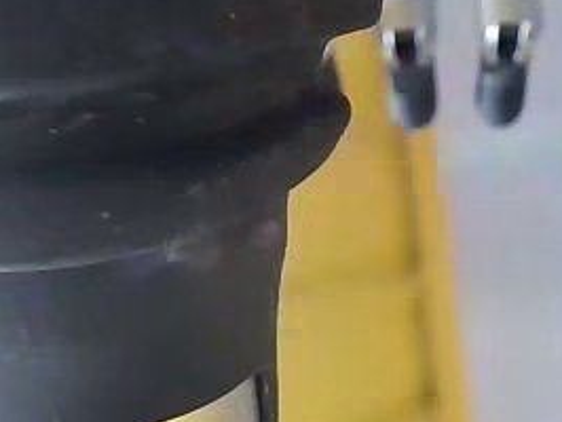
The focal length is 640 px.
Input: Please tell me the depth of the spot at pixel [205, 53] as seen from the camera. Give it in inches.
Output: 2.6 in.
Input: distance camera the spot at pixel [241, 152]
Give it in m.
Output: 0.075 m.
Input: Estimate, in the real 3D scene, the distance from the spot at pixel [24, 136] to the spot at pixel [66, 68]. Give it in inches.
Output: 0.8 in.
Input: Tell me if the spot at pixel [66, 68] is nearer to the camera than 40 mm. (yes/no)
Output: No.
